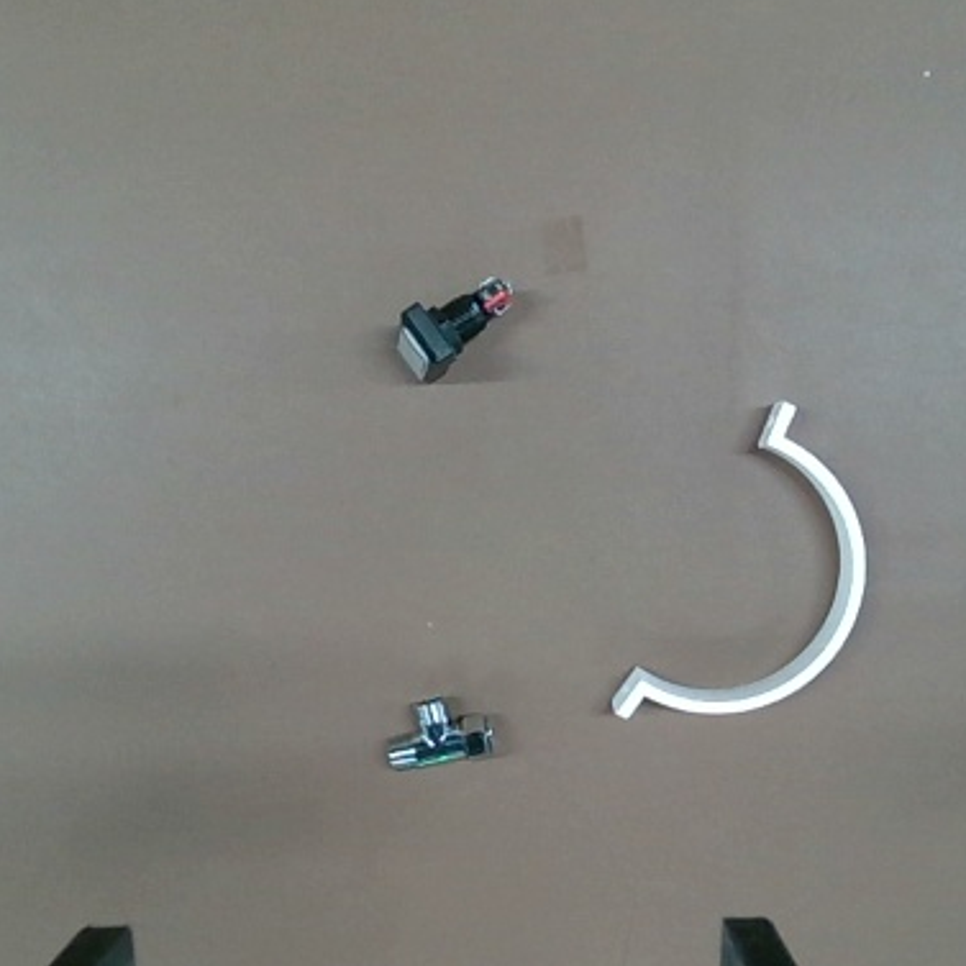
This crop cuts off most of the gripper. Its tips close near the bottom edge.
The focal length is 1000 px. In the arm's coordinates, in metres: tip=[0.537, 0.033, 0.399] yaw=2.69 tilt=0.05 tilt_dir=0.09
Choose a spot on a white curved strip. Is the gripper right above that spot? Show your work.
White curved strip: pixel (644, 685)
Going straight down, the gripper lands at: (508, 597)
Gap right in the picture: about 0.075 m
Gap up in the picture: about -0.047 m
Picture right, in the arm's axes = (cos(yaw), sin(yaw)) = (cos(2.69), sin(2.69)) = (-0.900, 0.436)
Picture up, in the arm's axes = (-sin(yaw), cos(yaw)) = (-0.436, -0.900)
Move = gap right * picture right + gap up * picture up = 0.075 * (-0.900, 0.436) + (-0.047) * (-0.436, -0.900) = (-0.047, 0.075) m
Goal = tip + move = (0.537, 0.033) + (-0.047, 0.075) = (0.490, 0.108) m
Length of the move = sqrt((-0.047)^2 + 0.075^2) = 0.089 m
Lined up (within 0.02 m)? 0.089 >= 0.02, so no
